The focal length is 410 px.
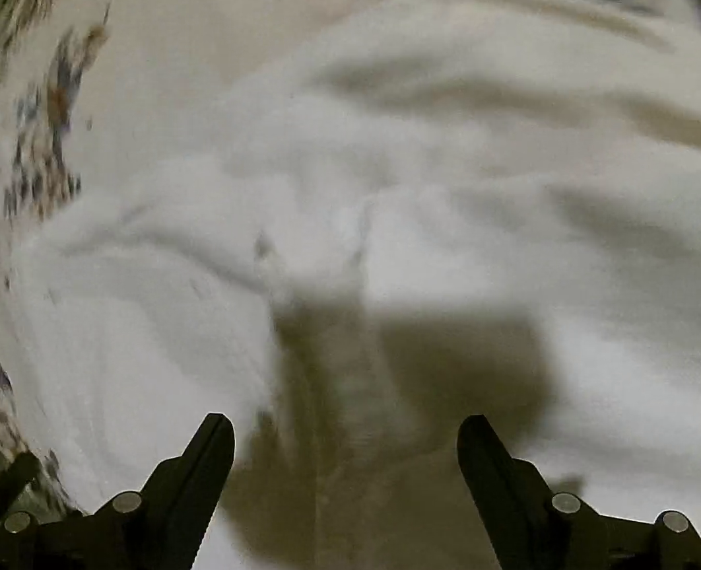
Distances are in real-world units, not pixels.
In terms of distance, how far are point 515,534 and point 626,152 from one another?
112mm

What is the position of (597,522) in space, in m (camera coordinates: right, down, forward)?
(0.050, 0.046, 0.059)

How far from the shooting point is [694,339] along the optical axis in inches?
3.72

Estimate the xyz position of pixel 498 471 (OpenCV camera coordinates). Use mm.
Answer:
(35, 43, 84)

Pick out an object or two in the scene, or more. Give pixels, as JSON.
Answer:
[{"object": "white pants", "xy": [480, 237]}]

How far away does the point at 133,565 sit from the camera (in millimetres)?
52

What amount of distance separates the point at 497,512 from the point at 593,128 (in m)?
0.114

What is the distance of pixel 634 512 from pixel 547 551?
83 millimetres

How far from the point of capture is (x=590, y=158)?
10.6 centimetres

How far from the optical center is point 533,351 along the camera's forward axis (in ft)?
0.399

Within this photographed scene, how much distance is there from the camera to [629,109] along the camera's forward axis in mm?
99

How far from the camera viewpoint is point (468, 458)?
99 mm

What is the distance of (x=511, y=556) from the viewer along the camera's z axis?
68 mm

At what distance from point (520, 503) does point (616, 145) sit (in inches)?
4.19

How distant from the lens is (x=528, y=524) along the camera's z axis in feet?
0.218
